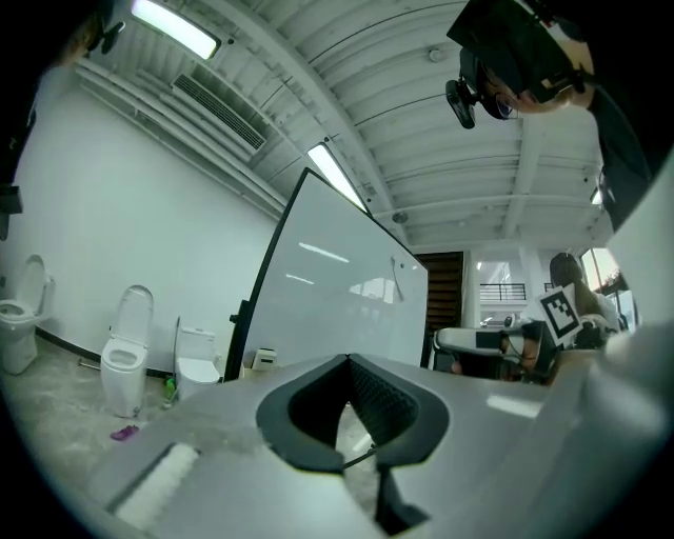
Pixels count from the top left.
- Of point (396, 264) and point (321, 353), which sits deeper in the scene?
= point (396, 264)
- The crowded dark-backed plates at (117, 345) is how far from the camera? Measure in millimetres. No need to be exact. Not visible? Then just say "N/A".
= N/A
